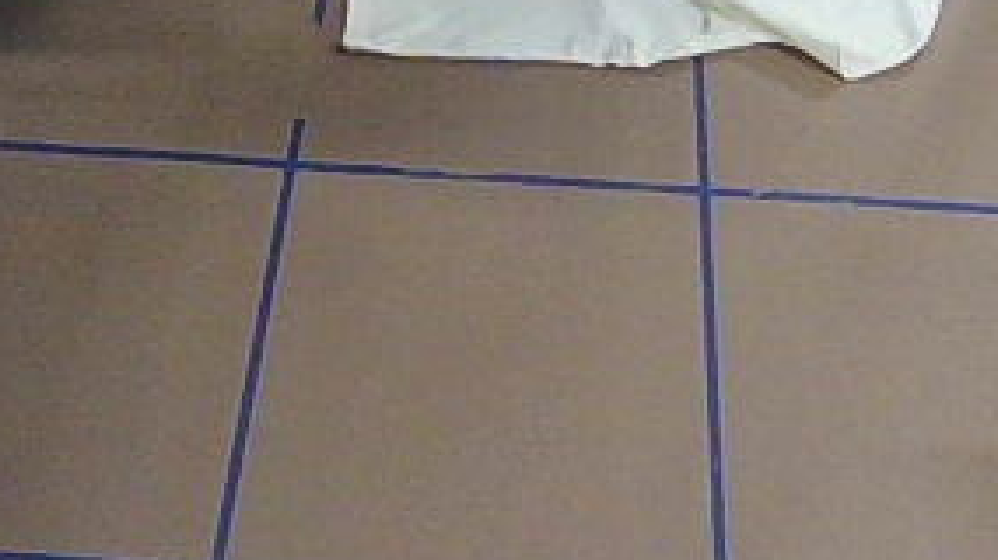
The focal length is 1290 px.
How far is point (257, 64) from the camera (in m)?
1.33
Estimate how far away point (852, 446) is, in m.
1.08
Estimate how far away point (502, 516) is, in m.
1.05
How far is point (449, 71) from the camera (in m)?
1.32
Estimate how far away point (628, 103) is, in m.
1.30
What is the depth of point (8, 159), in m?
1.26
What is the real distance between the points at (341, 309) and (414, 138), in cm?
20.5
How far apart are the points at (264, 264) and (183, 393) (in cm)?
14.5
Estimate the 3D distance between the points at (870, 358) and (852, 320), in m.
0.04
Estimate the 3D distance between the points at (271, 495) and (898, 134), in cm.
69.9
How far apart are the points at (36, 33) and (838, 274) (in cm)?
84.2
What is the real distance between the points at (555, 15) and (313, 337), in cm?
44.9
